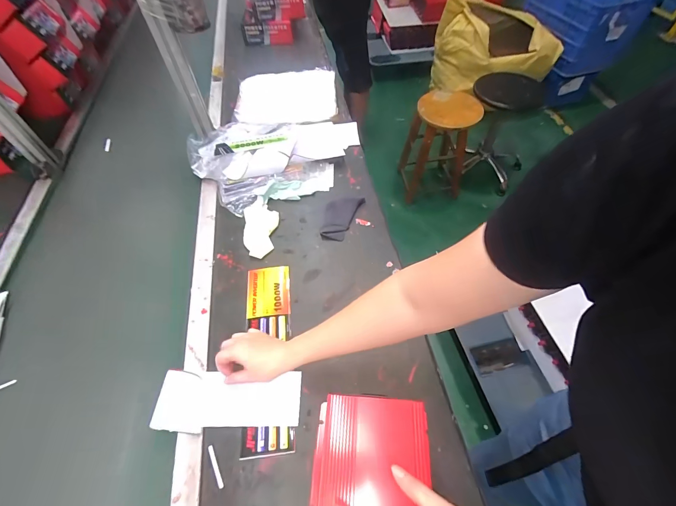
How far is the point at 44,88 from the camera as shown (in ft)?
2.81

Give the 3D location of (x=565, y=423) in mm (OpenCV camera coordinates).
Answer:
(318, 238, 455)

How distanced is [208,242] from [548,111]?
86.08 inches

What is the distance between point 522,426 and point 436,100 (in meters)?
1.31

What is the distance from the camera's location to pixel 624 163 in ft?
0.58

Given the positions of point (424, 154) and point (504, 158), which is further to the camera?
point (504, 158)

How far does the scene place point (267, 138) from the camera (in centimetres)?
83.9

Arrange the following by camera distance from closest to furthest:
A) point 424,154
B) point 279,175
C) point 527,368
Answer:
point 279,175
point 527,368
point 424,154

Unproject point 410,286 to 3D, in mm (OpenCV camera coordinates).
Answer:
(85, 39, 378)

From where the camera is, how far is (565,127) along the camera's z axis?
1.98 metres

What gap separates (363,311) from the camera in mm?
414

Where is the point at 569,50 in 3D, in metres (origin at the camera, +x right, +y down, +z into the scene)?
(1.206, -1.055, 1.696)

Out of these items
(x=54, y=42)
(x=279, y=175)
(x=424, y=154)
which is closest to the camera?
(x=279, y=175)

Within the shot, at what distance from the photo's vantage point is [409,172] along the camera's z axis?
1740mm

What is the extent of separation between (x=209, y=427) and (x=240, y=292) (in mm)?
246

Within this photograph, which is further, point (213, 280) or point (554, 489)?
point (213, 280)

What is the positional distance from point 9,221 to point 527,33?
2329 mm

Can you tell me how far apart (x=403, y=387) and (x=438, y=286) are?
0.27m

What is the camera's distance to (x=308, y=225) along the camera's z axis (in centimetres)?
74.2

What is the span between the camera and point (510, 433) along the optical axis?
589 millimetres

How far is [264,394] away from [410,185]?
146.2cm

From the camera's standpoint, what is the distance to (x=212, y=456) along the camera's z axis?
0.50m
